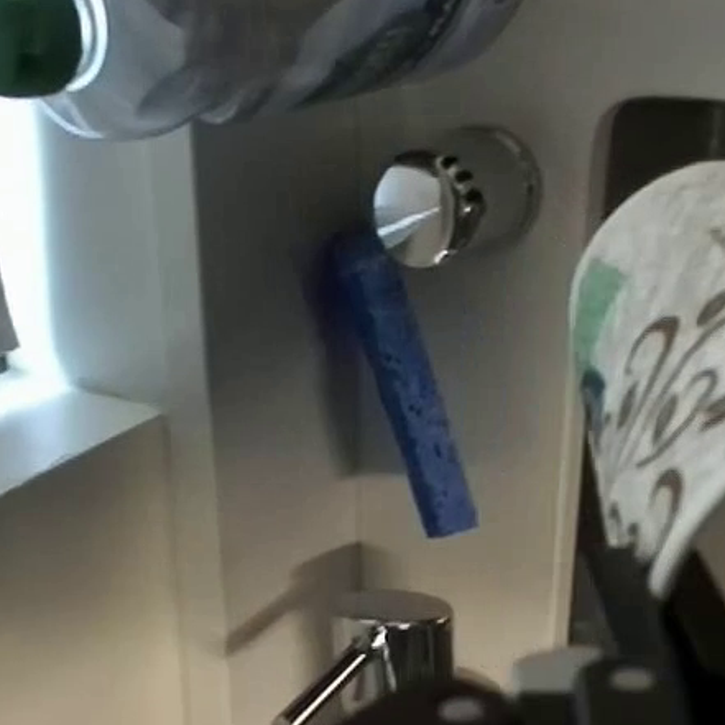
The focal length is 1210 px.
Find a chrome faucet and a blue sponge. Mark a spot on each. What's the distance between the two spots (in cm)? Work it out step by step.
Chrome faucet: pixel (388, 625), depth ≈ 46.7 cm
Blue sponge: pixel (367, 293), depth ≈ 43.0 cm
Offset in the image plane ≈ 12.3 cm
Depth offset = 46.7 - 43.0 = 3.7 cm
Distance = √(offset in the image plane² + depth offset²) = √(12.3² + 3.7²) = 12.8 cm
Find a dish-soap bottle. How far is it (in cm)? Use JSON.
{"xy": [178, 13], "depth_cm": 28.4}
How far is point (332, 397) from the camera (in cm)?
51.0
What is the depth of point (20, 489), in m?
0.397
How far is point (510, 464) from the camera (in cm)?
50.8
